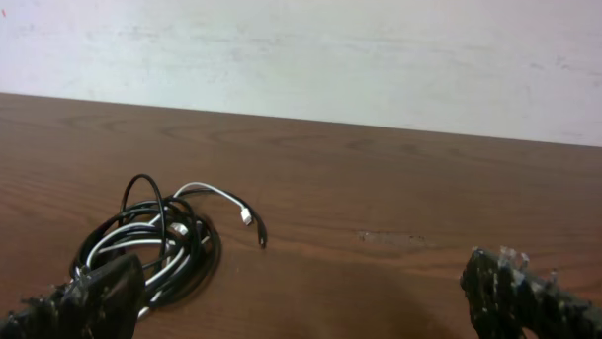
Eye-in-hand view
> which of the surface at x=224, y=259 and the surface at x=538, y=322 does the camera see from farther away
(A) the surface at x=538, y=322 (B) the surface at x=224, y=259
(B)
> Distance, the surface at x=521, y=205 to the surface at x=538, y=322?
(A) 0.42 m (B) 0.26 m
(A)
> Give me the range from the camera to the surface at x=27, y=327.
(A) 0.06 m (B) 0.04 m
(A)
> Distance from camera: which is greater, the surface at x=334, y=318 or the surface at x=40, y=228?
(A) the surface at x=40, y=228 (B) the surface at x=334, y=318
(A)
